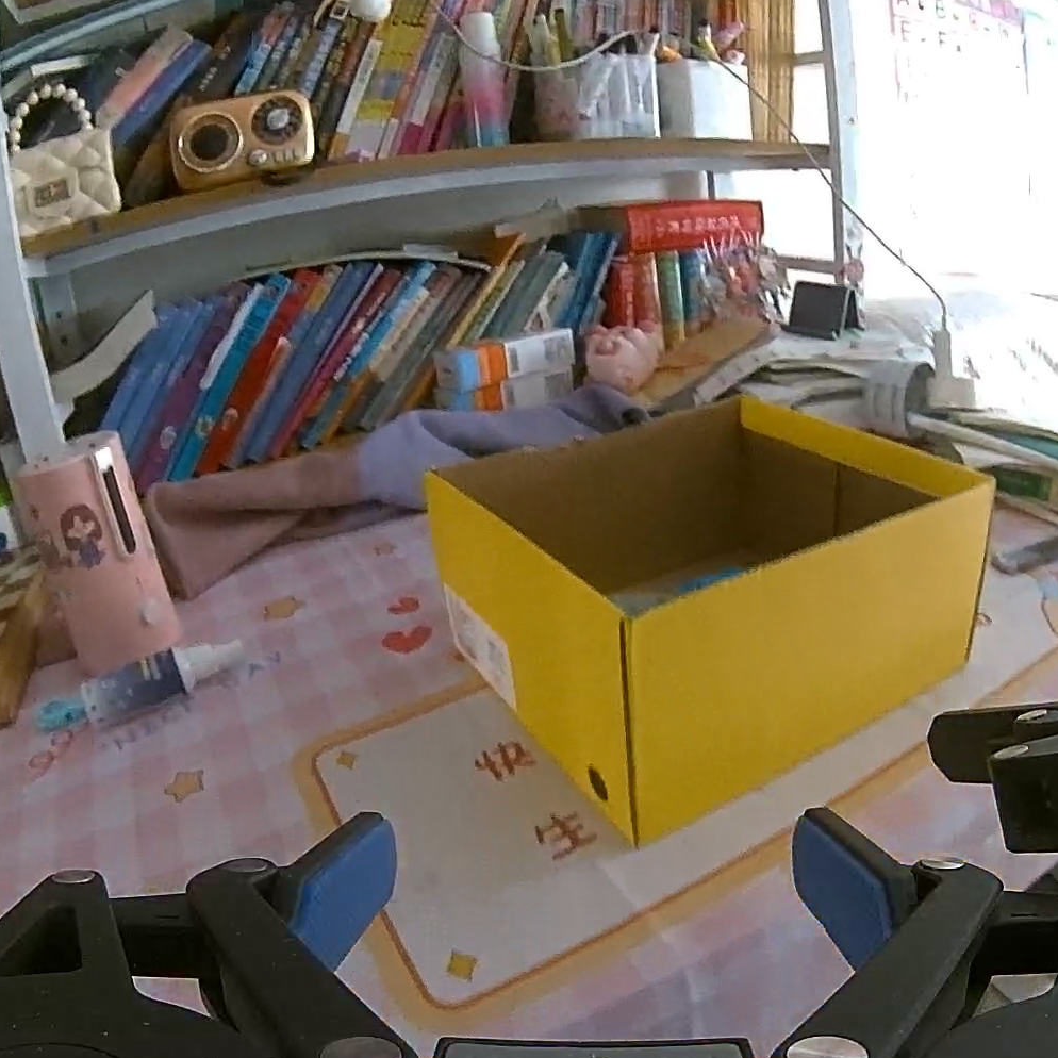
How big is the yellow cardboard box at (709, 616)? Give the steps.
Real size ≈ 29.2 cm
Opposite edges: (480, 670), (986, 551)
Apparent size = √((986 - 480)² + (670 - 551)²) = 520 px
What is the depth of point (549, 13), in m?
0.70
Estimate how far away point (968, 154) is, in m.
1.31
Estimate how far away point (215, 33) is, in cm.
55.8
